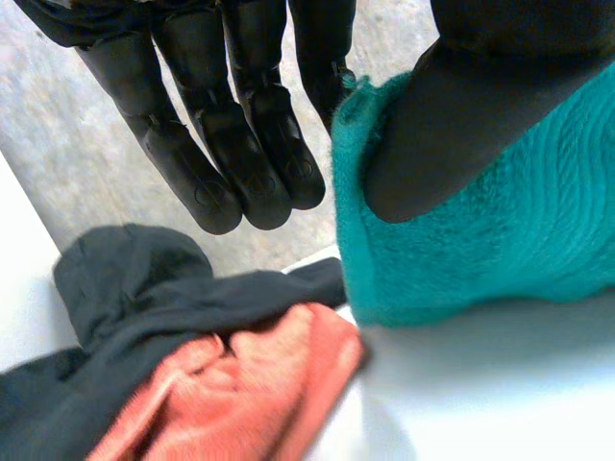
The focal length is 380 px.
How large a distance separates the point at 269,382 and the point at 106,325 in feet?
0.70

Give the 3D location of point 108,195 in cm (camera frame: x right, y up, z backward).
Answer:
(-29.8, 5.7, -55.8)

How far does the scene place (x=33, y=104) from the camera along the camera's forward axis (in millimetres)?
526

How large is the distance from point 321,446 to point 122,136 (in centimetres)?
51.0

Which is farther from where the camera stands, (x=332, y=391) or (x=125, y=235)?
(x=125, y=235)

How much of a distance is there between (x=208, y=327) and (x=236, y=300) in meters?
0.04

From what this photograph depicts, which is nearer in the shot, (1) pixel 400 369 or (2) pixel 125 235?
(1) pixel 400 369

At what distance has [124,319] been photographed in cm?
37.2

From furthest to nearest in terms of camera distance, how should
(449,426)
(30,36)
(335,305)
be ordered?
(30,36)
(335,305)
(449,426)

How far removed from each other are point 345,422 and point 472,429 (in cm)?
7.3

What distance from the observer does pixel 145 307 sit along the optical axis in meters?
0.38

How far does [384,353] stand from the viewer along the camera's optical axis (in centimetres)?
27.1

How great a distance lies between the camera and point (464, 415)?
20.4cm

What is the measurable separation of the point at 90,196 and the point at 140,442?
0.43 meters

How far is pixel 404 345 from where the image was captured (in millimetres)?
271

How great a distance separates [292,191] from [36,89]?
573 mm

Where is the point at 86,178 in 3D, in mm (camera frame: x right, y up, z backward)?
(-327, 82, -551)

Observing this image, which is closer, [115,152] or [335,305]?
[335,305]

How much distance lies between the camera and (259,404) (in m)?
0.24

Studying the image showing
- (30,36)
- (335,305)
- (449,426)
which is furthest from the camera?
(30,36)

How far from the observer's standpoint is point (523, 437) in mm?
182

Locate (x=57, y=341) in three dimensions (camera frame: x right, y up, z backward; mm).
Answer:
(-288, -124, -429)

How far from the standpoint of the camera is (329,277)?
37.9cm
